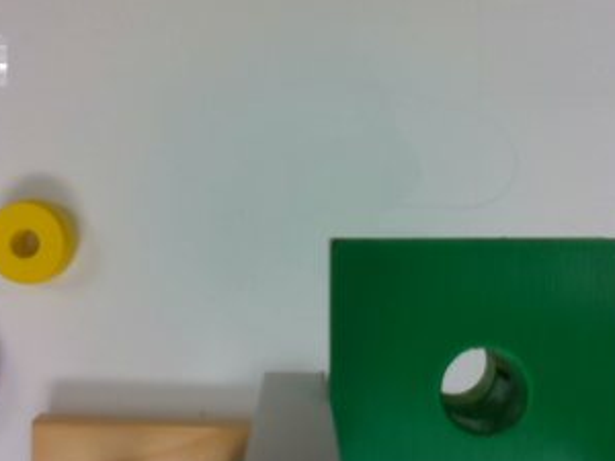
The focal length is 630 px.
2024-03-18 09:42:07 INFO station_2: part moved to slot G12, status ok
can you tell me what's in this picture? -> a big green block with a hole is close to the camera over a white surface, with a small yellow ring-like piece on the left and a light wooden piece at the bottom.
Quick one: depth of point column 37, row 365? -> approximately 369mm
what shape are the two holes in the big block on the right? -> there's only one hole, and it's round
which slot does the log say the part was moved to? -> slot G12
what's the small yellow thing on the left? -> a short cylinder with a hole through it
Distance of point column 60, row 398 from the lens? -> approximately 370mm
